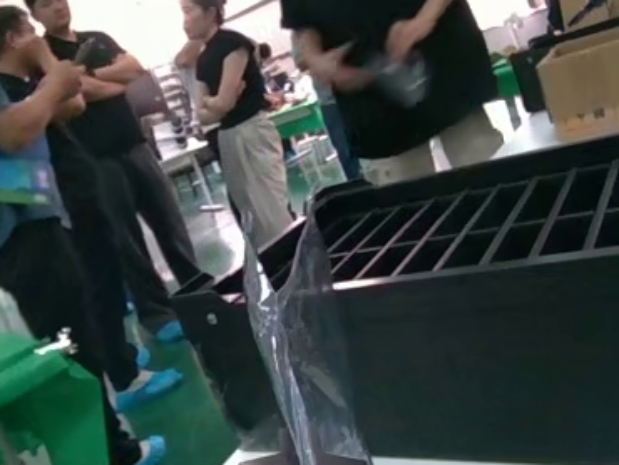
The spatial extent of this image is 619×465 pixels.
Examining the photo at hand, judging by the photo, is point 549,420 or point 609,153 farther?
point 609,153

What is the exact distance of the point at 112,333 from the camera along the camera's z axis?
98.01 inches

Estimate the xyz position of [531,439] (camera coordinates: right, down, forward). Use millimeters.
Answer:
(155, 145, 480)

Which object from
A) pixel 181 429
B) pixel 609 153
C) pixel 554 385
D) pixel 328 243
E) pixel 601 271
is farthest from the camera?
pixel 181 429

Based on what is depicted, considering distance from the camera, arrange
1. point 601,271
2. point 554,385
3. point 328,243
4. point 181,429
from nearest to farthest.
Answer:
point 601,271 → point 554,385 → point 328,243 → point 181,429

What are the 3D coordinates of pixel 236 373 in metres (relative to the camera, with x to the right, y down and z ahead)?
(-0.066, 0.127, 0.592)

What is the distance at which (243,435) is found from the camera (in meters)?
0.621

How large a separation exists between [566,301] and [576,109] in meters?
0.994

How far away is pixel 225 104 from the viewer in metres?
2.628

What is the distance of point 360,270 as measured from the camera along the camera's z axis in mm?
665

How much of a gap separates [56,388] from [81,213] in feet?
4.408

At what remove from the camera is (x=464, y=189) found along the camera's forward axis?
0.753 m

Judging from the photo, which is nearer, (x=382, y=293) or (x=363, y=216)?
(x=382, y=293)

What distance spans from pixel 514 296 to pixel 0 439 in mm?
1215

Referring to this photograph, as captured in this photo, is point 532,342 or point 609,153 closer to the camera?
point 532,342

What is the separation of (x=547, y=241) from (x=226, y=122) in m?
2.244

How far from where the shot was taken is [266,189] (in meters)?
2.659

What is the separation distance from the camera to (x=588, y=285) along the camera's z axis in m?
0.417

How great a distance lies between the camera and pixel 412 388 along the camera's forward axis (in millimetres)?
510

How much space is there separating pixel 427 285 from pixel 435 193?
1.055 feet

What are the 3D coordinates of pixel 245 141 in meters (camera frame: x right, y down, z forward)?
(-0.263, -0.370, 2.640)

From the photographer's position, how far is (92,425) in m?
1.170

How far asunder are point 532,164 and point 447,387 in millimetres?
315
